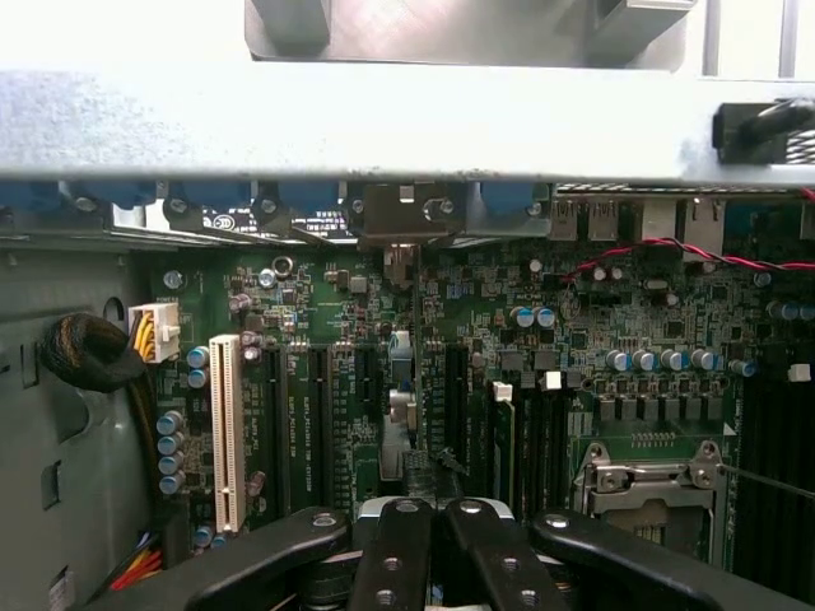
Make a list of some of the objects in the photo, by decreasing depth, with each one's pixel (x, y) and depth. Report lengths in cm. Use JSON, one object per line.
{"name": "blue capacitor", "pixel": [744, 368], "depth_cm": 23.2}
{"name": "blue capacitor", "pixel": [806, 311], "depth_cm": 23.1}
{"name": "blue capacitor", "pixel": [786, 311], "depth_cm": 23.1}
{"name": "blue capacitor", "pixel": [674, 360], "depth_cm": 22.9}
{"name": "blue capacitor", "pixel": [618, 360], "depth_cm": 22.8}
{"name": "blue capacitor", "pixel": [644, 360], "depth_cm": 22.8}
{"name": "green computer motherboard", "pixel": [518, 367], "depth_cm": 22.7}
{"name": "blue capacitor", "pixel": [203, 535], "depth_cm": 22.5}
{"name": "blue capacitor", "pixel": [545, 318], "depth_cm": 22.2}
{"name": "blue capacitor", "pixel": [170, 485], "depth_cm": 22.2}
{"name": "blue capacitor", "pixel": [168, 465], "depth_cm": 22.2}
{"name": "blue capacitor", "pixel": [524, 317], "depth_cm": 22.1}
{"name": "blue capacitor", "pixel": [167, 444], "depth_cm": 22.1}
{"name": "blue capacitor", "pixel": [171, 421], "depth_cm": 22.0}
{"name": "blue capacitor", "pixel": [196, 378], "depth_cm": 21.8}
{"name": "blue capacitor", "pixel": [198, 358], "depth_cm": 21.8}
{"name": "white PCI slot", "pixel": [224, 350], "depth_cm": 21.2}
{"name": "white power connector", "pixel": [166, 316], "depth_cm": 21.0}
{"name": "black cable bundle", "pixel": [84, 350], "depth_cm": 16.4}

